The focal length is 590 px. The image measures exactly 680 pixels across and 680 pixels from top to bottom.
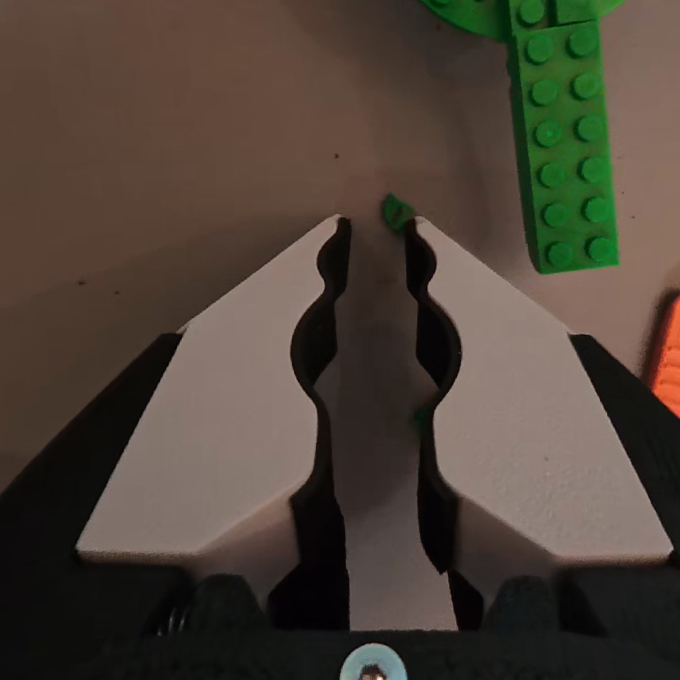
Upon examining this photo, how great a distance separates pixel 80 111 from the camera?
6.07 inches

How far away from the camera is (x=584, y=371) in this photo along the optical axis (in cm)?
8.7

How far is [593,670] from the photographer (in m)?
0.053

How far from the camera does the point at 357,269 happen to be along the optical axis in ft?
0.507

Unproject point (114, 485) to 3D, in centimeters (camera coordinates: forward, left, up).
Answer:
(7.6, 2.7, -1.7)

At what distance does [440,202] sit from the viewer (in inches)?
5.93

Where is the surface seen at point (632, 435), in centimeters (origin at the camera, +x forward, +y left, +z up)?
(7.7, -3.9, -1.2)

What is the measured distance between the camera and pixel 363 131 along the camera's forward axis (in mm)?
150

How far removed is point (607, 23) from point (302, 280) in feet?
0.365

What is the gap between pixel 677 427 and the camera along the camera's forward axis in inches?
3.05

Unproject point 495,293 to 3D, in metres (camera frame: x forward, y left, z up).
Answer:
(0.103, -0.028, 0.009)

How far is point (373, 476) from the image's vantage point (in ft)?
0.529

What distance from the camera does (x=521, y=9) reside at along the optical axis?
10.4 cm
